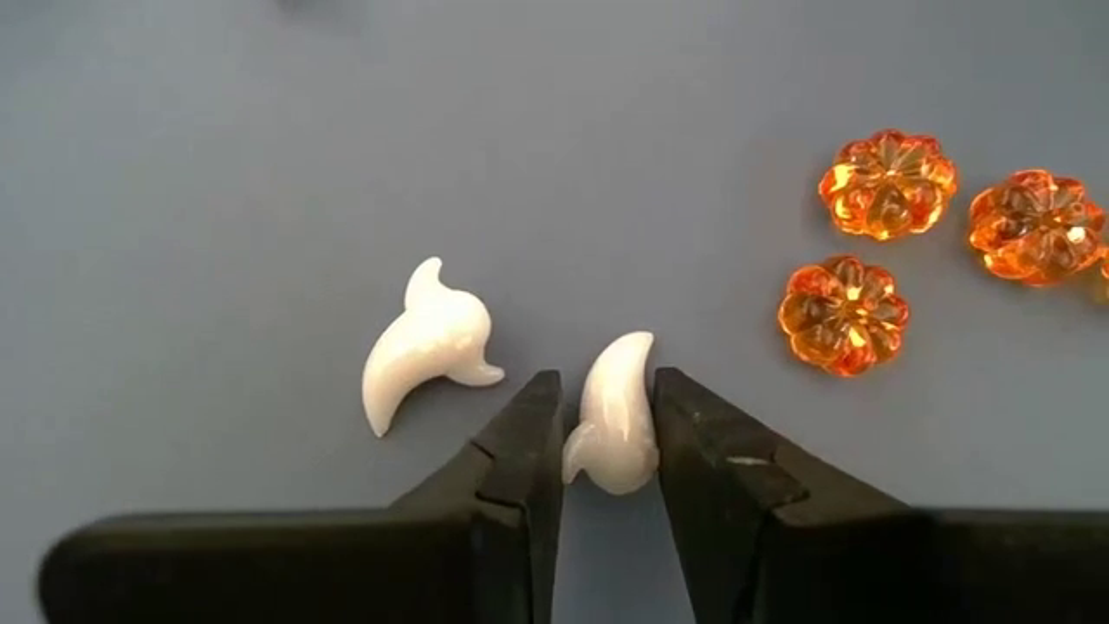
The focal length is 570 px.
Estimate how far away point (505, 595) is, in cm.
5.3
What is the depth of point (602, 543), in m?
0.106
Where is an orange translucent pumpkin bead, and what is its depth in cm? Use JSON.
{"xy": [888, 188], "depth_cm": 11.1}
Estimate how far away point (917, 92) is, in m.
0.125
